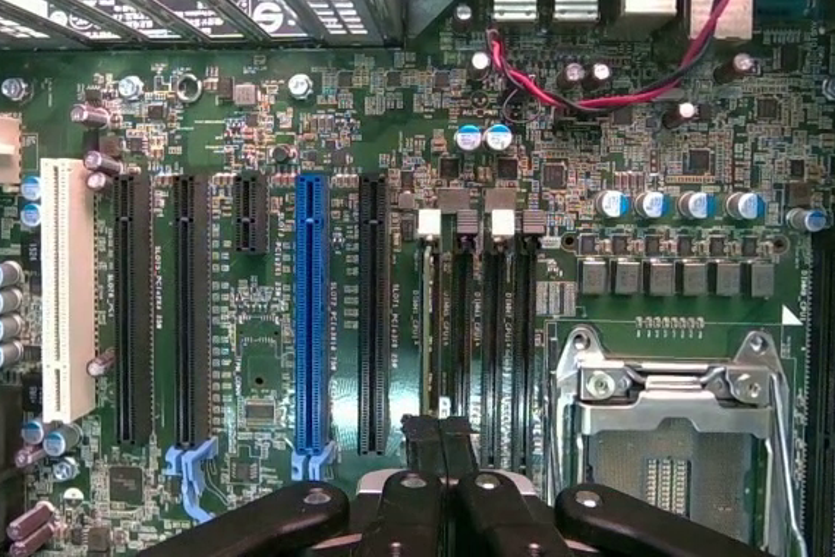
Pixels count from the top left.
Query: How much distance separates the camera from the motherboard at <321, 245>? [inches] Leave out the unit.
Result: 7.3
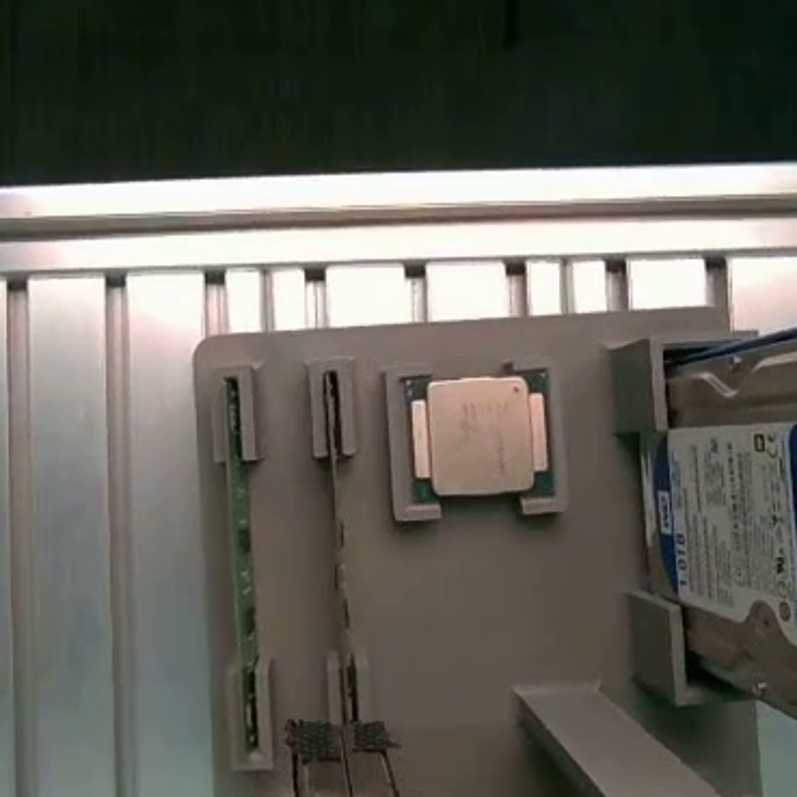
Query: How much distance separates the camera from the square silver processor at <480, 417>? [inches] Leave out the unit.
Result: 12.4
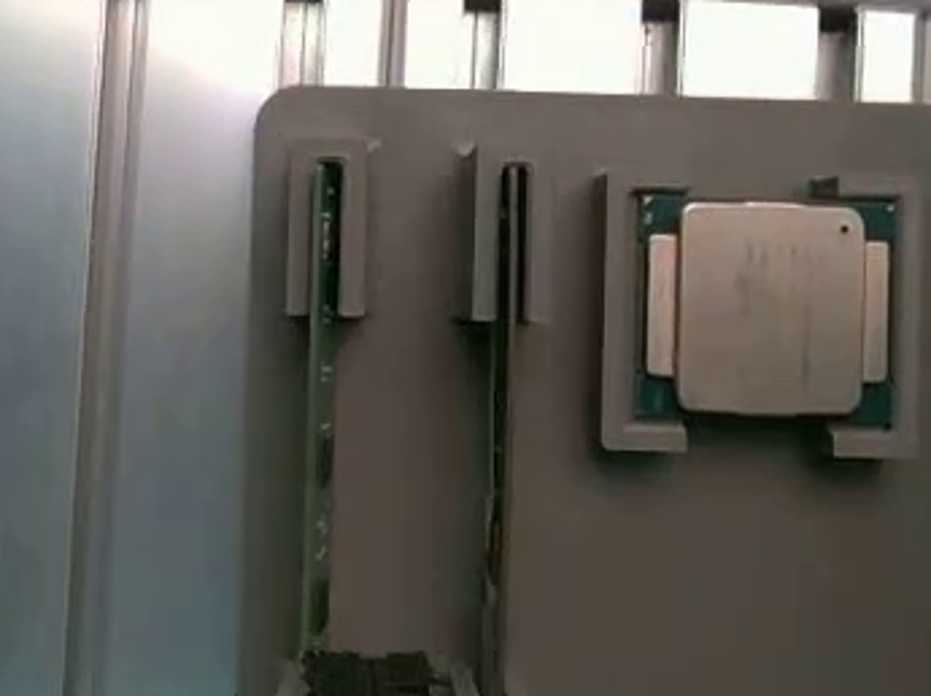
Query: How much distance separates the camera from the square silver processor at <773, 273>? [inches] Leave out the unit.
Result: 8.4
